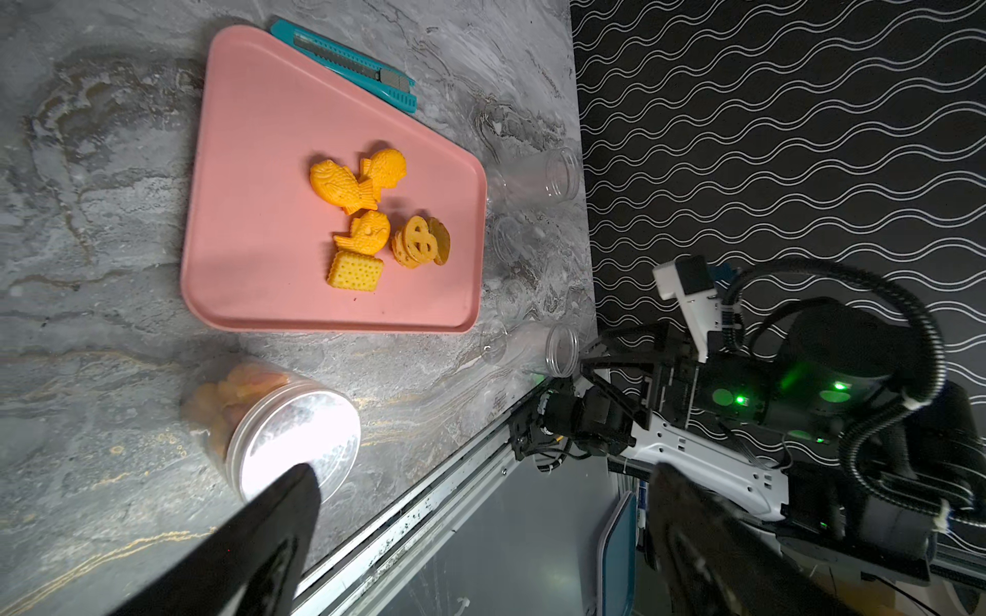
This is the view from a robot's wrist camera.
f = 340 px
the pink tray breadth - 218 millimetres
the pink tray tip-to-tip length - 310 millimetres
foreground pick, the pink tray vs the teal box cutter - the pink tray
